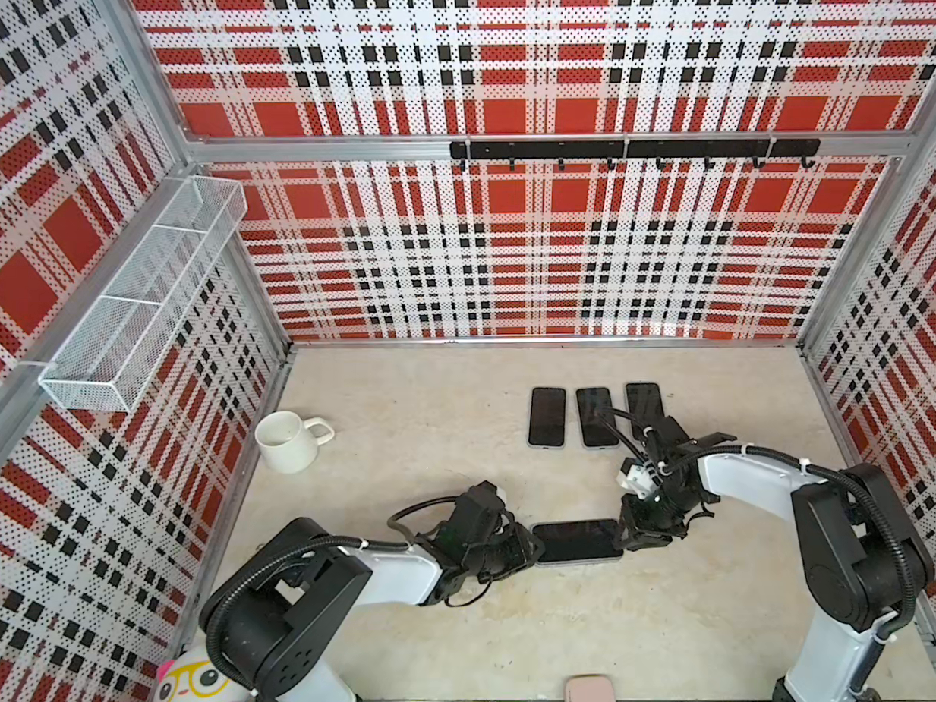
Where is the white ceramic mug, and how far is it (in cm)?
(287, 442), 97.4 cm
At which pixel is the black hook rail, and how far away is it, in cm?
(757, 150), 89.8 cm
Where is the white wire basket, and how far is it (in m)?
(105, 357), 0.697 m
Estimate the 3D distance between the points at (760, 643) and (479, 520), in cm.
48.2
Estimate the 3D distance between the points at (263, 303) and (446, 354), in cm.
39.2
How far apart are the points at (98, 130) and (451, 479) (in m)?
0.722
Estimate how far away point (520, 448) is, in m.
1.056
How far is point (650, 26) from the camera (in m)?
0.791
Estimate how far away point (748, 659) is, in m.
0.829
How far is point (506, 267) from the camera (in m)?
1.142
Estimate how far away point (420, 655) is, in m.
0.829
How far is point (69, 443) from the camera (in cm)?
69.5
